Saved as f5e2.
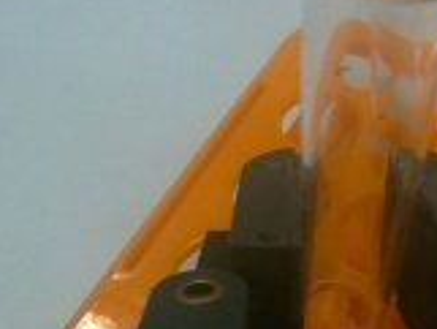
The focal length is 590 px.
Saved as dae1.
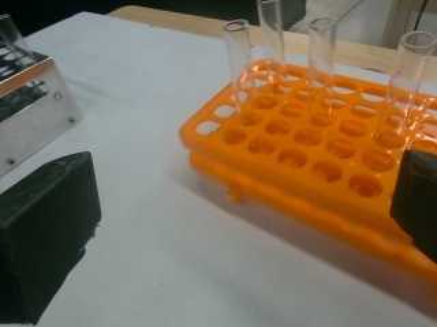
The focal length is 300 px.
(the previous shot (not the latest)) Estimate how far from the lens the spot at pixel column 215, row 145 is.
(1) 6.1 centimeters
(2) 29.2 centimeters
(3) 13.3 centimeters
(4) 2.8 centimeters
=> 3
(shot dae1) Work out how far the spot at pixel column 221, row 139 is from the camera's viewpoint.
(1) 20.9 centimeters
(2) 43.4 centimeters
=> 1
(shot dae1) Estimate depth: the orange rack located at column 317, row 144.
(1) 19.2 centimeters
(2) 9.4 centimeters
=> 1
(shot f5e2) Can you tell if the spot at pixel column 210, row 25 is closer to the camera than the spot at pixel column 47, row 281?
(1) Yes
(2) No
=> 2
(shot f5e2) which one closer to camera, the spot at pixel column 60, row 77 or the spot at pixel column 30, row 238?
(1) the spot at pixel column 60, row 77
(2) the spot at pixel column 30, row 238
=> 2
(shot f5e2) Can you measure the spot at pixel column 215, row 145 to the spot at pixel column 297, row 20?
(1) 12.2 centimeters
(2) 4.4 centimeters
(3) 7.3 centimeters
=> 1
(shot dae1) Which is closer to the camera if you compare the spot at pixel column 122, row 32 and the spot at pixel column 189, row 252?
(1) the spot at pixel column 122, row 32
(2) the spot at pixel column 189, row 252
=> 2
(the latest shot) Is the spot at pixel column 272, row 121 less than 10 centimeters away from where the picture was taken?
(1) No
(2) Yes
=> 1
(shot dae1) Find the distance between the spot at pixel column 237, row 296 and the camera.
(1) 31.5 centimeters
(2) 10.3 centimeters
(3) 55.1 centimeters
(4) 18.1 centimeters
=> 4
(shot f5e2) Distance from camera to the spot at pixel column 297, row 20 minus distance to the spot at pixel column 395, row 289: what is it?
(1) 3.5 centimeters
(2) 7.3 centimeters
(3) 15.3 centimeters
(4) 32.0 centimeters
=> 3
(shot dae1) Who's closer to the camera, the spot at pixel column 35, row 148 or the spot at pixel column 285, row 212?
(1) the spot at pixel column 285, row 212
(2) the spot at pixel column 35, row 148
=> 1
